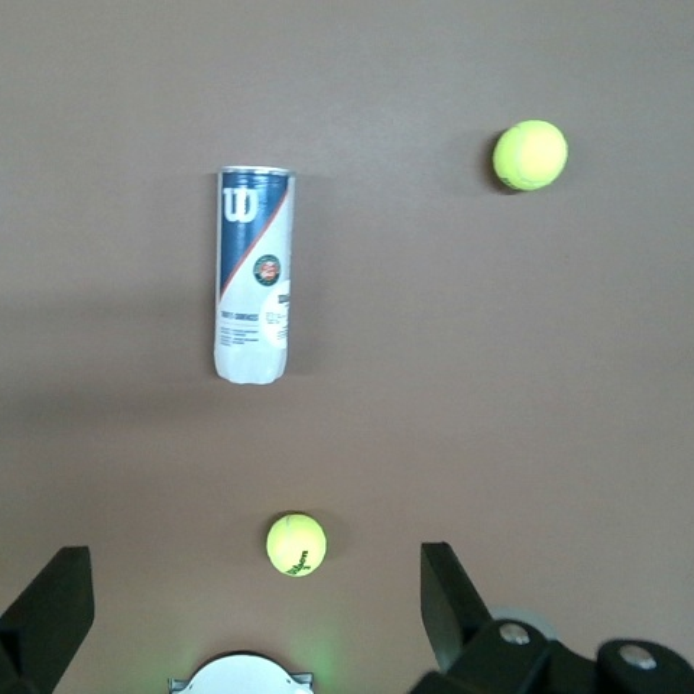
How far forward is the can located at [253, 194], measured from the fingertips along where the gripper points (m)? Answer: 0.372
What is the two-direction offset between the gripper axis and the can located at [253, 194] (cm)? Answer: 2.3 to the left; 16.0 up
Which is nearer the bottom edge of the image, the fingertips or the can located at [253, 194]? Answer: the fingertips
